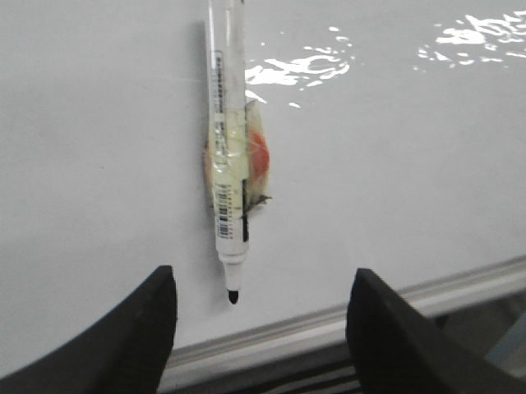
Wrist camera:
To line the hand up with the marker at <227, 115>, how far left or right, and how far up or down? 0.013 m to the left and 0.039 m up.
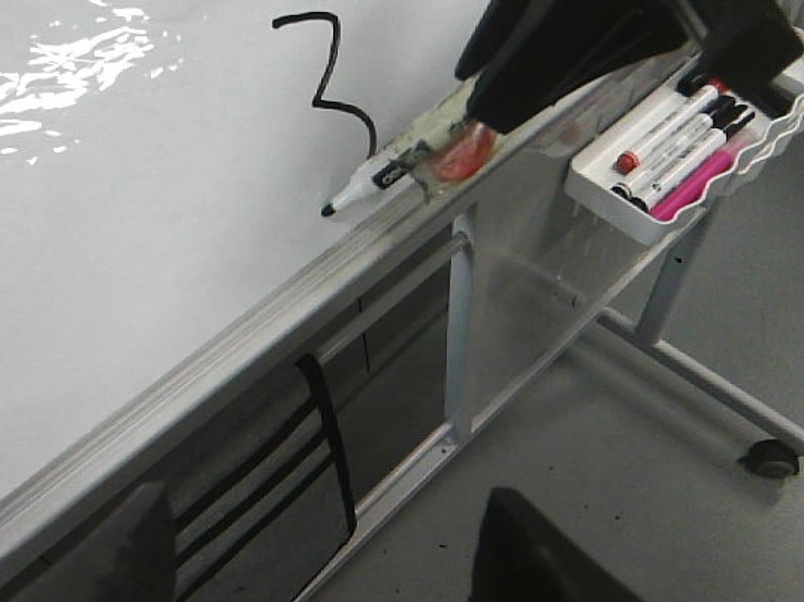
To line the hand up with the whiteboard at <88, 180>, how far left or right, and how far up or down? 0.085 m to the left and 0.027 m up.
